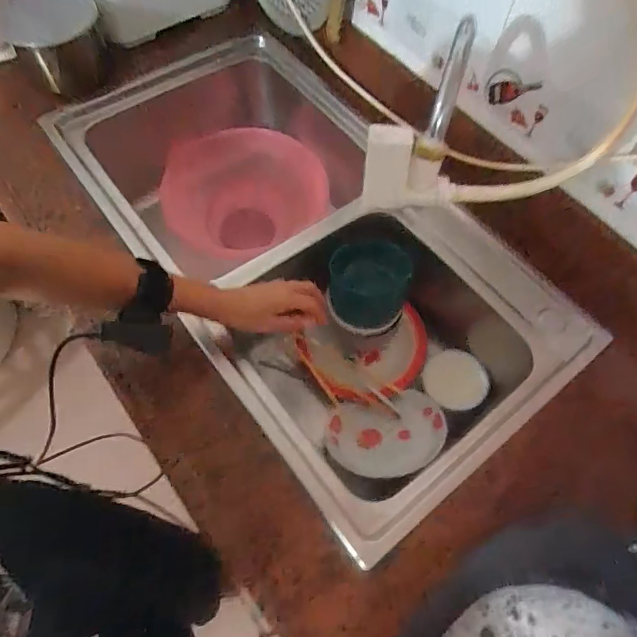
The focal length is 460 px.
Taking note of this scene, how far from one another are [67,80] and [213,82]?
251 millimetres

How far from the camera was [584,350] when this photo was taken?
595mm

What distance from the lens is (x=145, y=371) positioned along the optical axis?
55.6 cm

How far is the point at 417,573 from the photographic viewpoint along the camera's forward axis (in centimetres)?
46.4

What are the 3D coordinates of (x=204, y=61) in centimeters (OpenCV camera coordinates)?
(-20.0, -45.3, 82.6)

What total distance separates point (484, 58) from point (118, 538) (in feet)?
2.678

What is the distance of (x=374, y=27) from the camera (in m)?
0.761

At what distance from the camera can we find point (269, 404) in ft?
1.870

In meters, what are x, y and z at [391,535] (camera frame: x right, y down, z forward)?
(0.078, 0.230, 0.487)

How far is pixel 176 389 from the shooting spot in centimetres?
55.6

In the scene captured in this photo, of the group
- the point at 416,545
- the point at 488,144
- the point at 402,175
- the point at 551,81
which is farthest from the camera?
the point at 488,144

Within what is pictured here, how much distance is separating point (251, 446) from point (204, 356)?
12.2cm

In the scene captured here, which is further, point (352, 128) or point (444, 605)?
point (352, 128)

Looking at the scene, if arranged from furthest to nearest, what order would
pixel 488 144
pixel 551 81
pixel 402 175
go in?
pixel 488 144, pixel 551 81, pixel 402 175

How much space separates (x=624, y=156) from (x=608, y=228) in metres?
0.106

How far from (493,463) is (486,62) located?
1.695 ft

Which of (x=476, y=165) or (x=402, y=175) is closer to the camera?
(x=402, y=175)

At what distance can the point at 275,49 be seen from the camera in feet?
2.785

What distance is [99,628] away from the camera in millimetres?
589

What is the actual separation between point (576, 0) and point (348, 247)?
1.246ft

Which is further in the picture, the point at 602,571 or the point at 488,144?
the point at 488,144

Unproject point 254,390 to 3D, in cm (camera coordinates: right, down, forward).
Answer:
(-7.9, 8.9, 57.4)

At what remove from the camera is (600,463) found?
52.1cm
